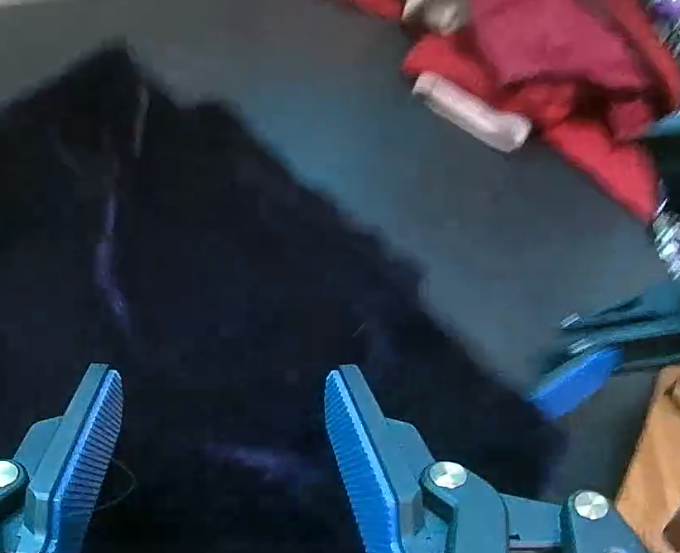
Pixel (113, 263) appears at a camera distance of 22.2 cm.
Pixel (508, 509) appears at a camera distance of 8.3 cm.
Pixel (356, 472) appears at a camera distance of 9.5 cm.
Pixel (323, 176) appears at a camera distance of 32.2 cm.
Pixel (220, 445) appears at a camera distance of 18.7 cm.
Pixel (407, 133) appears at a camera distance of 39.6 cm.
